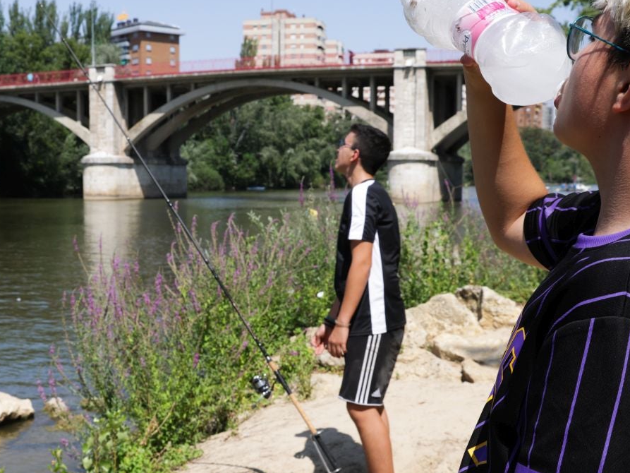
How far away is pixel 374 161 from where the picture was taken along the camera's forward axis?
481 centimetres

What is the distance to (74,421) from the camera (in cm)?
625

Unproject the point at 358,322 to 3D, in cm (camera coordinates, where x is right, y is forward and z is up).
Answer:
(20, 454, -39)

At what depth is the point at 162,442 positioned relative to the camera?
5.84 m

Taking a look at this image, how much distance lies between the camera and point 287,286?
8.45m

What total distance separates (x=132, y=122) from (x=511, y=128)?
54.0 metres

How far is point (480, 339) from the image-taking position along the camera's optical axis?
740 centimetres

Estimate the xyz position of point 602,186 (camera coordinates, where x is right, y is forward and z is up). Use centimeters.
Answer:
(34, 123, 6)

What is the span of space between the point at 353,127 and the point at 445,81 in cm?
4533

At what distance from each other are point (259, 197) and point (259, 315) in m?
52.0

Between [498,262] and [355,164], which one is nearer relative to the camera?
[355,164]

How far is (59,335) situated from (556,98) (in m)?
10.3

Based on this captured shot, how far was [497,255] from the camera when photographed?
10.2 meters

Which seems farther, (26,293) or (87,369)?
(26,293)

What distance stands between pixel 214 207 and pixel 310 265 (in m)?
34.8

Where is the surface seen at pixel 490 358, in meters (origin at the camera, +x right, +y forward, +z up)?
(1.19, 6.90, -0.84)

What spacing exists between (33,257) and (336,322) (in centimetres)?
1712

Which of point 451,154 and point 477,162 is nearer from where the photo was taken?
point 477,162

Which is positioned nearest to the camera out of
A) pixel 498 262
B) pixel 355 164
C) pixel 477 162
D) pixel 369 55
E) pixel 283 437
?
pixel 477 162

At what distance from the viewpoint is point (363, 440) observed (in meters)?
4.43

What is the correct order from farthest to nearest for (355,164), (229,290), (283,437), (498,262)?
(498,262) → (229,290) → (283,437) → (355,164)

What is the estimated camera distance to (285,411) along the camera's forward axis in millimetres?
6504

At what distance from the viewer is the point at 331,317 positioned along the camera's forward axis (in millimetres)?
4700
